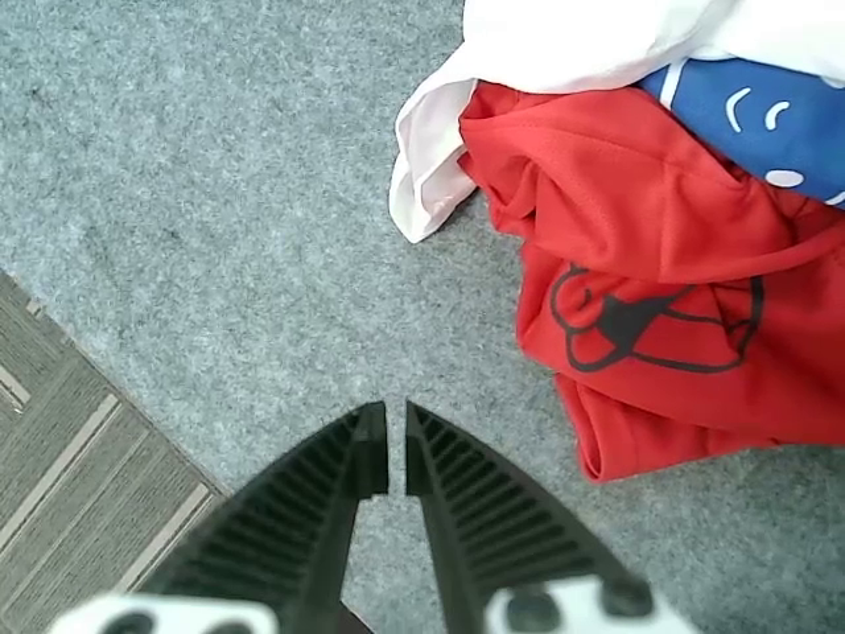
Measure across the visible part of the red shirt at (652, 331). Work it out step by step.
Physical span: about 13.7 cm
Opposite edges: (652, 99), (652, 469)
Span in the image = 469 - 99 = 370 px
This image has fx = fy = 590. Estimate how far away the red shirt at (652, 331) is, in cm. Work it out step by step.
Distance = focal length * physical span / span in the image = 590 * 13.7 / 370 = 21.8 cm
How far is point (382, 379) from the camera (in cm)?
27.7
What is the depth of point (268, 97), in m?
0.284
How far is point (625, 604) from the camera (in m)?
0.074
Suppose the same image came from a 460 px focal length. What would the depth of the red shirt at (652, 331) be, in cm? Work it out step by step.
Distance = focal length * physical span / span in the image = 460 * 13.7 / 370 = 17.0 cm
